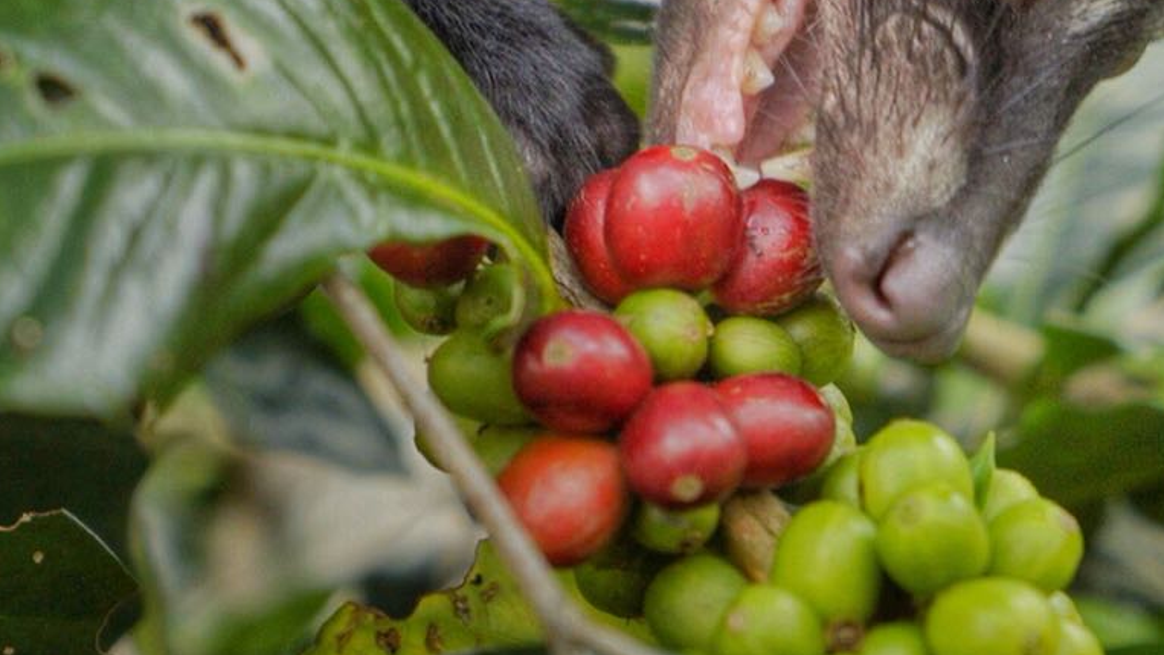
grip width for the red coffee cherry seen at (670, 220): 1.4 cm.
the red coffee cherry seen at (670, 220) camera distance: 27.5 cm.
